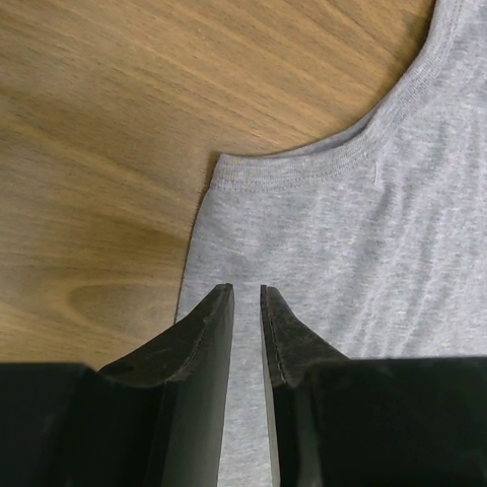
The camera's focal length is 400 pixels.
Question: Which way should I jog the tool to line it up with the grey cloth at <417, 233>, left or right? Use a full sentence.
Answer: Relative to the end effector, the grey cloth at <417, 233> falls on the right.

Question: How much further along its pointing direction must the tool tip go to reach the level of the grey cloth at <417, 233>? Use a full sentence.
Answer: The forward distance from the fingertips along the approach axis to the grey cloth at <417, 233> is 2.5 in.

